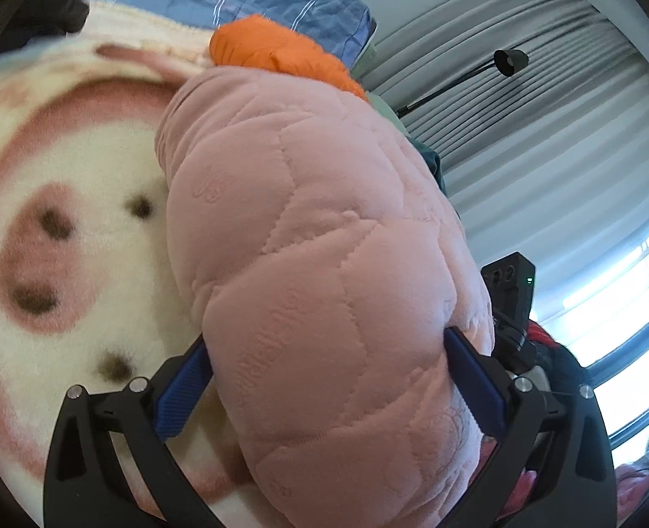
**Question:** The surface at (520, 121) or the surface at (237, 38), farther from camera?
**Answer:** surface at (520, 121)

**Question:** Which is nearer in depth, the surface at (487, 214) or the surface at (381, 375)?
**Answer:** surface at (381, 375)

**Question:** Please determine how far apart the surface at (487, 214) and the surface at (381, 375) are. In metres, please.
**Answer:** 1.215

